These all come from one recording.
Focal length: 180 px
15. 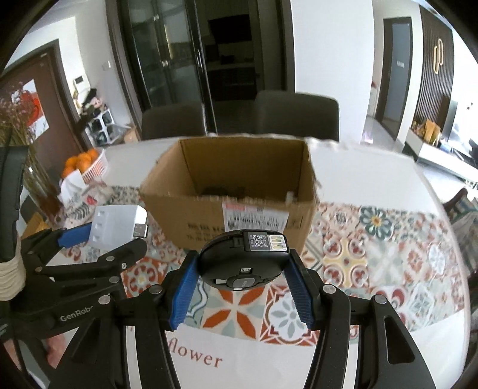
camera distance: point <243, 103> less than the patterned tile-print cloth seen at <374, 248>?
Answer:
No.
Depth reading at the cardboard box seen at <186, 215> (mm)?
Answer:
244 millimetres.
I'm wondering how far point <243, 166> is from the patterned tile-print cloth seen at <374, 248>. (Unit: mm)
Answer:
304 millimetres.
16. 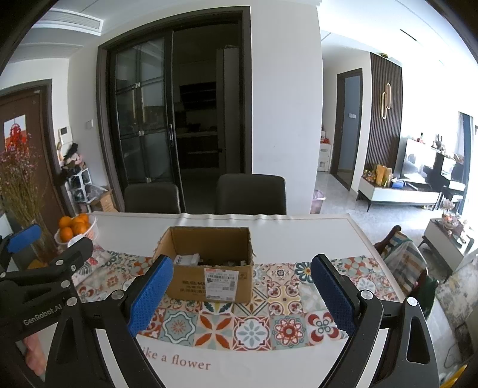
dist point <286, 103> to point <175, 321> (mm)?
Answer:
1547 millimetres.
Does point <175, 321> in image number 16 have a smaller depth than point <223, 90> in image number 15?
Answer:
Yes.
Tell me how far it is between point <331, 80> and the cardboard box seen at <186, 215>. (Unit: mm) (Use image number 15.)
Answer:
1376 millimetres.
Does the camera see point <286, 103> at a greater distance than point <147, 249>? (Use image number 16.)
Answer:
Yes.
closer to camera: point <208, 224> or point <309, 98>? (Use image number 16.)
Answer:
Point <208, 224>.
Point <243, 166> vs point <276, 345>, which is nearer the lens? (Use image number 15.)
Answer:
Point <276, 345>.
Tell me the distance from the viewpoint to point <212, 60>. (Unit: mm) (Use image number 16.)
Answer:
2486 millimetres.
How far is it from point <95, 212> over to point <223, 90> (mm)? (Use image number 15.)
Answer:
3444 millimetres.
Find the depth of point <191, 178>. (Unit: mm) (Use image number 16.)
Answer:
3242 millimetres.
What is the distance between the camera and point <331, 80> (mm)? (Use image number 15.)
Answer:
975 millimetres.
